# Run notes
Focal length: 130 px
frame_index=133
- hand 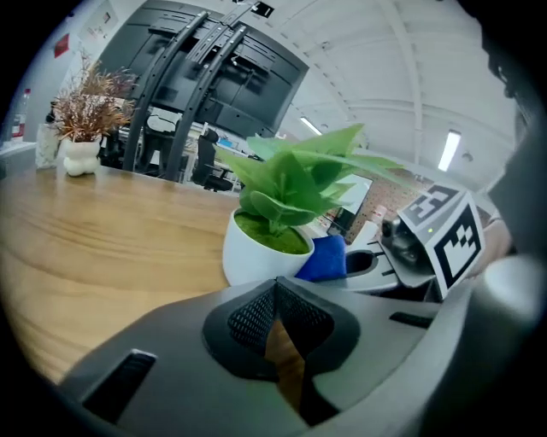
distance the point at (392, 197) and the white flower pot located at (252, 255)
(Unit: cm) 378.9
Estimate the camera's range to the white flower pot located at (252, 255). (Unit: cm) 10.3
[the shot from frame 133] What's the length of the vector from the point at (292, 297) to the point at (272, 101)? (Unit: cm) 85.9
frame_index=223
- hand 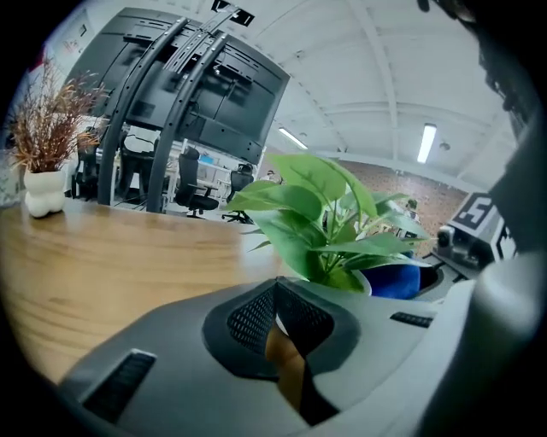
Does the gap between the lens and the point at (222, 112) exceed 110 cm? no
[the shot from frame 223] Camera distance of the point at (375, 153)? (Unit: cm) 289.1
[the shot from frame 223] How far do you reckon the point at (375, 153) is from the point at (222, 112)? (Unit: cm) 410.9
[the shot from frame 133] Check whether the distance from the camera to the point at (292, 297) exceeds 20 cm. no
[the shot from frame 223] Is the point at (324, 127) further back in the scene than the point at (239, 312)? yes
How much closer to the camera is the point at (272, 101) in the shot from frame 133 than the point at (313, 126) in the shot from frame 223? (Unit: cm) 228.0
